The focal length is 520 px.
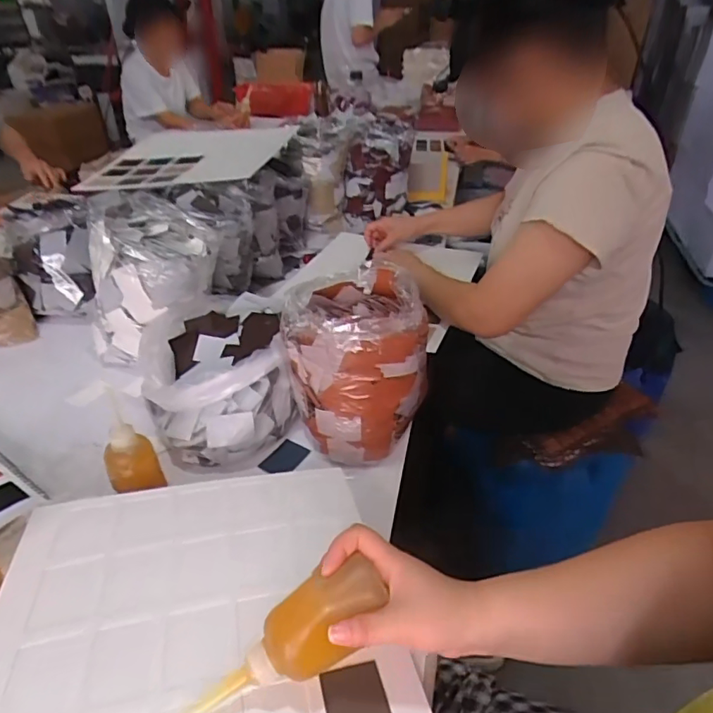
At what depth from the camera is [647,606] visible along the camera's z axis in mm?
378

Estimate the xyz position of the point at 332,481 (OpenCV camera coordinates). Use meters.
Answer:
(-0.029, 0.155, 0.642)

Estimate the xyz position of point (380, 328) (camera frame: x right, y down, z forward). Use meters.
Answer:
(0.030, -0.035, 0.653)

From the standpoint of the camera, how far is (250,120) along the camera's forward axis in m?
2.553

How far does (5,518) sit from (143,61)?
2.437 m

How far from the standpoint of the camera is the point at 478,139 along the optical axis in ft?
6.319

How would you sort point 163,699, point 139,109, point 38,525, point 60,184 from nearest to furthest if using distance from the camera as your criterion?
point 163,699, point 38,525, point 60,184, point 139,109

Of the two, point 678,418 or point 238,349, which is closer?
point 238,349

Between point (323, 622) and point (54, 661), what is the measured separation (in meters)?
0.234

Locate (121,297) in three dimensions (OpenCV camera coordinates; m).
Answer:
(-0.377, -0.094, 0.834)

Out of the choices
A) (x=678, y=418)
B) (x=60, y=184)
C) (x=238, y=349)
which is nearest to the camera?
(x=238, y=349)

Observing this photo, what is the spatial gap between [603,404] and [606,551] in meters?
0.702

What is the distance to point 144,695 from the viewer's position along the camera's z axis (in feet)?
1.327

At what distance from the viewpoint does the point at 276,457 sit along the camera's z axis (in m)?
0.774

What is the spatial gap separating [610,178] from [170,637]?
2.415ft

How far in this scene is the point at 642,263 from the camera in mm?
809

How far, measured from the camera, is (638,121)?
0.767 m

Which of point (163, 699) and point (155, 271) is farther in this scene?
point (155, 271)

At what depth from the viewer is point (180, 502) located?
0.590 meters

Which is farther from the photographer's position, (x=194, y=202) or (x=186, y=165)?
(x=186, y=165)

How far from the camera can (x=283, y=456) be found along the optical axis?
0.777 m

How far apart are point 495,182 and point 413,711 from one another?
2.313m

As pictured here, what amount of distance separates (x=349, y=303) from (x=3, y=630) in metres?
0.544
